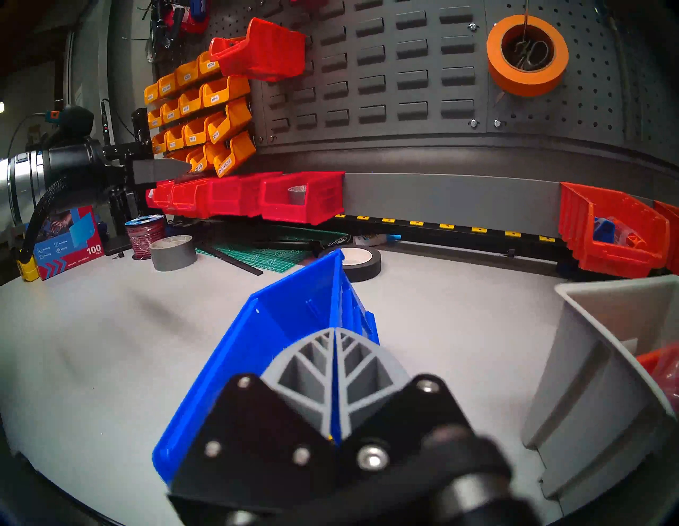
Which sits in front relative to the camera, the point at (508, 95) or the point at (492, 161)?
the point at (508, 95)
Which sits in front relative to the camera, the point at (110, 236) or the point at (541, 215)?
the point at (541, 215)
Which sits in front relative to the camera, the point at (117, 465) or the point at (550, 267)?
the point at (117, 465)
